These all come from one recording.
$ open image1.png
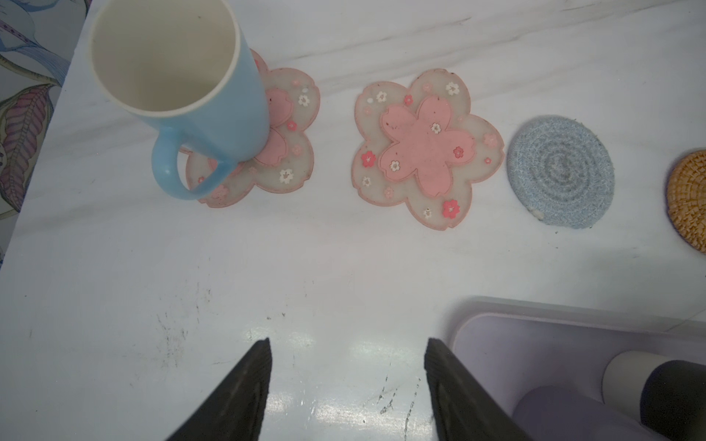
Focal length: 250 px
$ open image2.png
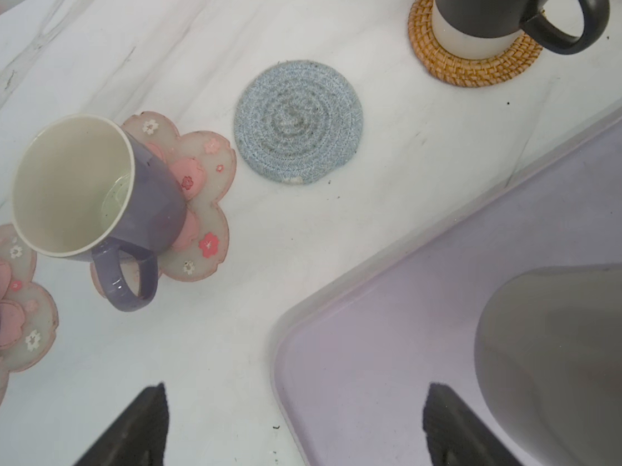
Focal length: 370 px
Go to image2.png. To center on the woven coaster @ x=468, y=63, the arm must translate right.
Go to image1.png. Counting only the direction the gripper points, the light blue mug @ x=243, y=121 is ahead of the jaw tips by 12.3 cm.
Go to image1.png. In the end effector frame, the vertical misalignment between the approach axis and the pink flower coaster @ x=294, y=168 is 1.7 cm up.
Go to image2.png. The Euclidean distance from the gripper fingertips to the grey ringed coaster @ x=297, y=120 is 24.4 cm.
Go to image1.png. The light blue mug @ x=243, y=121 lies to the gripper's left.
